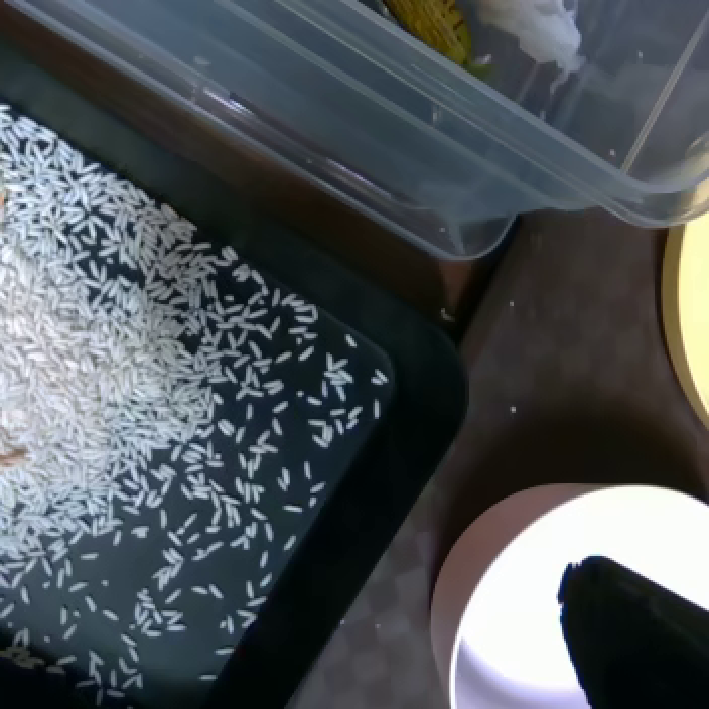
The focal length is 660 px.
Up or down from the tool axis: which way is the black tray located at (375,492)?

For pointing at the black tray located at (375,492), the required vertical shift in the gripper's frame is down.

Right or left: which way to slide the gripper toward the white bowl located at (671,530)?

With respect to the fingers, the white bowl located at (671,530) is located on the right.

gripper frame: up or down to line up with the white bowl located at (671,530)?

In the gripper frame, the vertical direction toward the white bowl located at (671,530) is down.

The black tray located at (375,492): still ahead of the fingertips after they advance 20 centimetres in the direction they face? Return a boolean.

false

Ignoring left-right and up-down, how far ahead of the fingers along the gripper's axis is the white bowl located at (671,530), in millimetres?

Depth-wise, along the approach, the white bowl located at (671,530) lies in front of the fingers by 113 millimetres.

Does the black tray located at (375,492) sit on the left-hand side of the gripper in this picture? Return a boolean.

false

